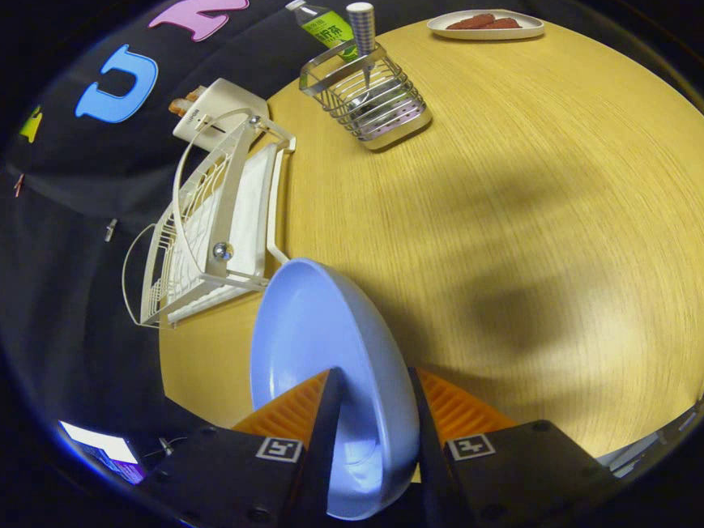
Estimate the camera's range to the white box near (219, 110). Approximately 341 mm.
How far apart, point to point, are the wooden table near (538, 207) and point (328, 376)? Approximately 178 mm.
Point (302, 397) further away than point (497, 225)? No.
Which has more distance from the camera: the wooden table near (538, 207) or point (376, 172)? Point (376, 172).
